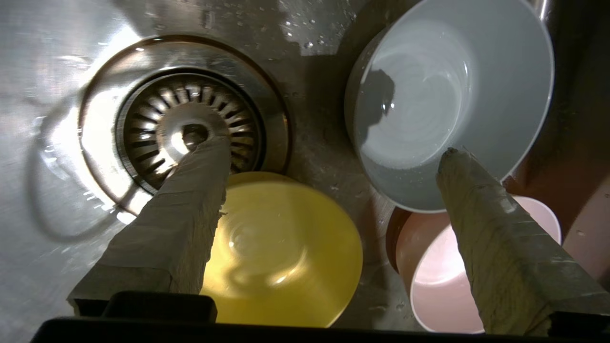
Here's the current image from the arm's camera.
Give me the range from the camera to the surface at [406, 35]. Answer in inches.
7 in
So how far away from us is the surface at [33, 209] in this picture in inches?
6 in
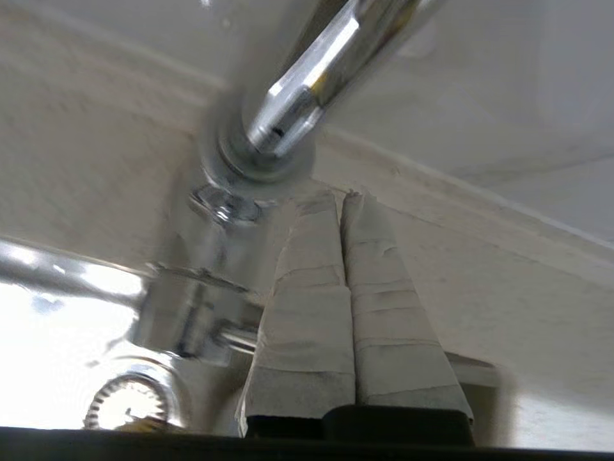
Give me the range from the camera to the surface at [385, 159]. Answer in inches.
10 in
So how far away from us is the surface at [439, 274] in this picture in inches?
11 in
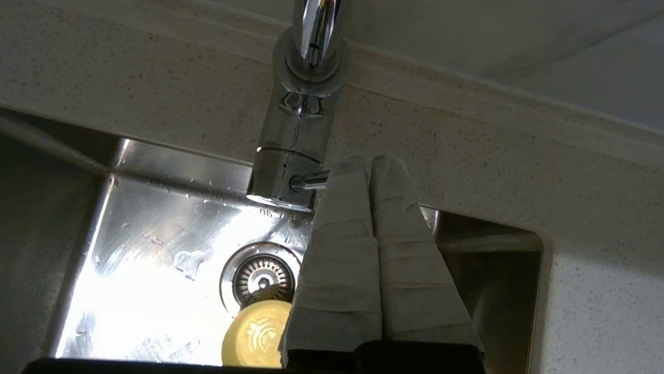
Give me the range from the camera to the surface at [236, 197]. Answer in inches.
19 in
So how far away from us is the surface at [325, 134] in this picture in inches?
9 in
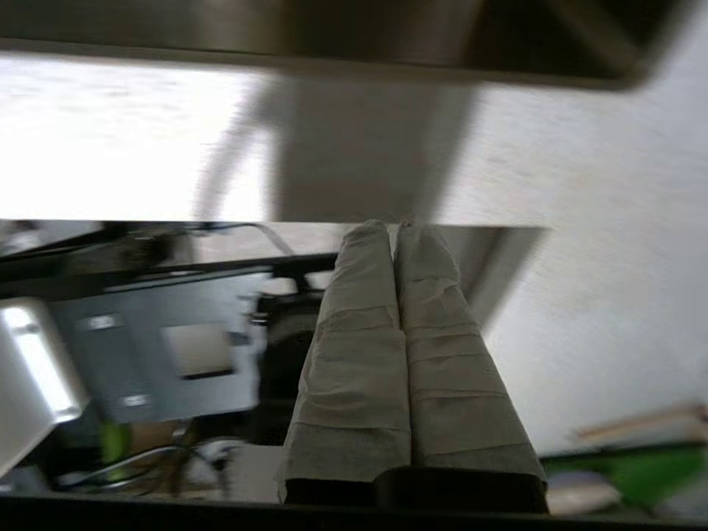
Give me the range from the camera to the surface at [597, 196]. Answer in inches.
12 in
So how far away from us is the surface at [155, 199] in this picture in inches?
10 in
